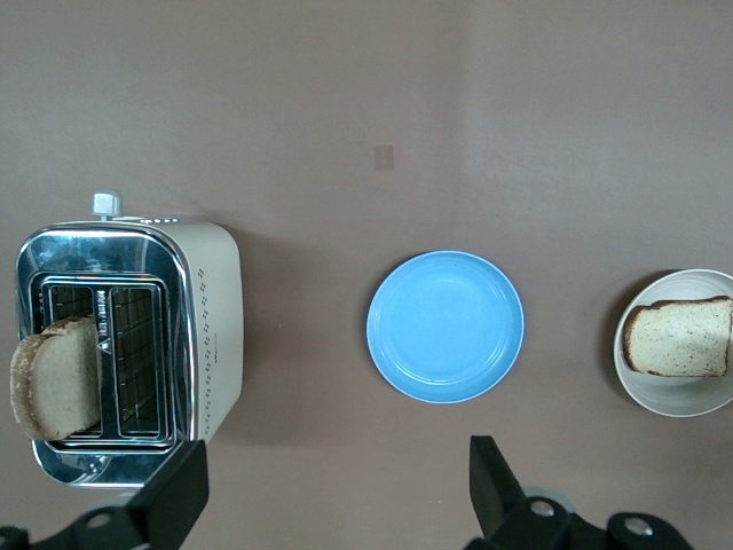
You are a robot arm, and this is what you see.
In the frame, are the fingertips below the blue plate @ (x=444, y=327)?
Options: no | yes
yes

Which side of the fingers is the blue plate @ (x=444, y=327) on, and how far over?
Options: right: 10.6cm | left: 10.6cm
right: 10.6cm

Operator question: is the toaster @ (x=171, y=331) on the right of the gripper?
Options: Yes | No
No

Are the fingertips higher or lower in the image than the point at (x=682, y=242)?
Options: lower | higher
lower

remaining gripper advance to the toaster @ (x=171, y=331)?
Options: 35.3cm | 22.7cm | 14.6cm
22.7cm

